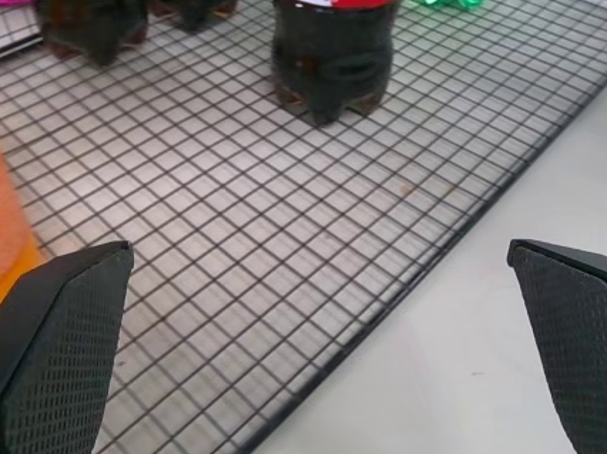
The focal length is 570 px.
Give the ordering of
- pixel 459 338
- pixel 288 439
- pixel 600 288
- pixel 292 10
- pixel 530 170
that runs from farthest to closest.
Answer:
pixel 530 170, pixel 292 10, pixel 459 338, pixel 288 439, pixel 600 288

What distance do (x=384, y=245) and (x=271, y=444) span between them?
9.5cm

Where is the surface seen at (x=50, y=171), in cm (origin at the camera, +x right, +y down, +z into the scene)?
(-11.7, -2.6, 25.3)

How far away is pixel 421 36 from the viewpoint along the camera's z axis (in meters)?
0.35

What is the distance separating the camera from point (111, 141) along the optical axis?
269 mm

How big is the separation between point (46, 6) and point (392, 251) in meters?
0.21

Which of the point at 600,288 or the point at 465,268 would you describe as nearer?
the point at 600,288

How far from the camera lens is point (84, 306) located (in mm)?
80

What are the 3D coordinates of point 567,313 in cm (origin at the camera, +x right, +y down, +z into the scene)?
(4.0, 1.3, 8.9)

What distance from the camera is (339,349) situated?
204 millimetres

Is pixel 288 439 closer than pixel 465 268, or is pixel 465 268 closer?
pixel 288 439

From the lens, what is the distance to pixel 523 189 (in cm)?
26.3

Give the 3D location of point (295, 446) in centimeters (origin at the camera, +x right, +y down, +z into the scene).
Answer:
(-0.3, 6.9, 18.1)

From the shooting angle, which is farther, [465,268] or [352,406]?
[465,268]

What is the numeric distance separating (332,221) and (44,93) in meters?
0.17

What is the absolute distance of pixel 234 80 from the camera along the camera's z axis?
0.31m

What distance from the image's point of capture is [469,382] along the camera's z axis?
199mm

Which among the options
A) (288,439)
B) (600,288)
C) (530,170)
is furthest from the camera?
(530,170)

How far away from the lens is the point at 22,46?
313 millimetres

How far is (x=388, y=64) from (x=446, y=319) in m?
0.12

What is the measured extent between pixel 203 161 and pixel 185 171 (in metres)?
0.01

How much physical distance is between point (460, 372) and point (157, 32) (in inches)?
10.14

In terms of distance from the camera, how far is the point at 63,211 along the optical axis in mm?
239
